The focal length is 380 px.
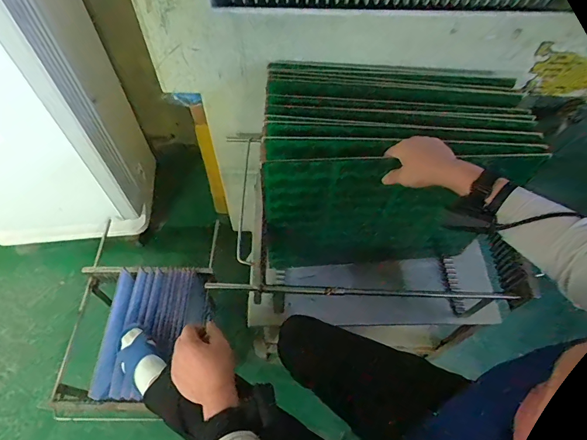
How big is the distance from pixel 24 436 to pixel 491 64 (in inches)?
67.57

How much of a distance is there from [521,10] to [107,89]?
1362mm

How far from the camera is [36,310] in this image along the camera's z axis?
4.721 ft

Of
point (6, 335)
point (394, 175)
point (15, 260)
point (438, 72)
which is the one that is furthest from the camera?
point (15, 260)

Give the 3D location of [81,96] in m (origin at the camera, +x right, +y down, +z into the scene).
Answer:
(-0.600, -0.350, 1.084)

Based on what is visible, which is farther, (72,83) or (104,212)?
(104,212)

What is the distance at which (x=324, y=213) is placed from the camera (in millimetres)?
802

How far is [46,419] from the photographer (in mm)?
1273

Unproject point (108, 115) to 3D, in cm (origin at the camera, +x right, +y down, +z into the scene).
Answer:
(-73.3, -41.3, 151.7)

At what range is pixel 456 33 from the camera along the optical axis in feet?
2.660

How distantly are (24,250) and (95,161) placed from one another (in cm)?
69.5

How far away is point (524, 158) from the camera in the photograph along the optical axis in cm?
65.4

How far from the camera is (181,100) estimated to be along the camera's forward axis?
46.95 inches

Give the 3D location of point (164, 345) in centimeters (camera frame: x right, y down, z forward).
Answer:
(-38.7, 37.7, 115.0)

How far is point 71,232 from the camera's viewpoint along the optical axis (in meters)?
1.545

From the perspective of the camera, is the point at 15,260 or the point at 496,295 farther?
the point at 15,260

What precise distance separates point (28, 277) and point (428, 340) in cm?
153.4

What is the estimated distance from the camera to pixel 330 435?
1.240 meters

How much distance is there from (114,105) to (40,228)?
1.841 feet

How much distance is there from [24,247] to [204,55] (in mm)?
1311

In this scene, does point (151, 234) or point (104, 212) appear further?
point (151, 234)

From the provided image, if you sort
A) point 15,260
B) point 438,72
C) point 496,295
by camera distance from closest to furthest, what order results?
point 496,295
point 438,72
point 15,260

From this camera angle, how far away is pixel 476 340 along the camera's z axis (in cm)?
116.3
